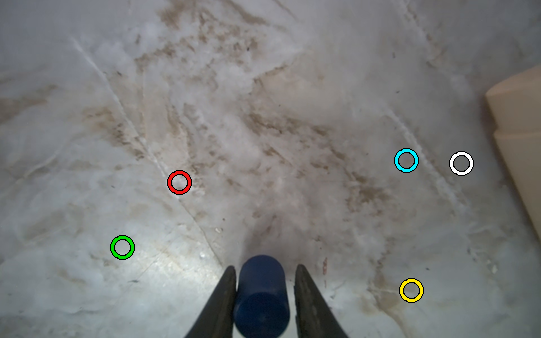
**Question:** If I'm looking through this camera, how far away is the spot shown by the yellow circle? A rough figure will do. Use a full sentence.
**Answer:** The camera sees the spot shown by the yellow circle at a depth of 0.11 meters.

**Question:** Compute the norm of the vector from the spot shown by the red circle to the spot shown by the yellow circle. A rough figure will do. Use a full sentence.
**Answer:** The spot shown by the red circle and the spot shown by the yellow circle sit about 0.14 meters from each other.

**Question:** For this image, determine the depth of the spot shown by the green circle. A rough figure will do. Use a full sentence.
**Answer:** The distance between the lens and the spot shown by the green circle is 0.10 meters.

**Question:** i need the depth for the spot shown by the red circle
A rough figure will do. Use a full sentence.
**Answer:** From the lens, the spot shown by the red circle is about 0.10 meters away.

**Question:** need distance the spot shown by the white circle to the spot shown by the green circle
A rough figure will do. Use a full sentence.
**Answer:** The vector from the spot shown by the white circle to the spot shown by the green circle has a length of 0.19 meters.

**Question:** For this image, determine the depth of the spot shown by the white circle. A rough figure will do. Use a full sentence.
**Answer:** From the viewpoint of this photo, the spot shown by the white circle is 0.10 meters away.

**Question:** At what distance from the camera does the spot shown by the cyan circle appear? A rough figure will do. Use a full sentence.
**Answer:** The spot shown by the cyan circle sits 0.10 meters from the camera.

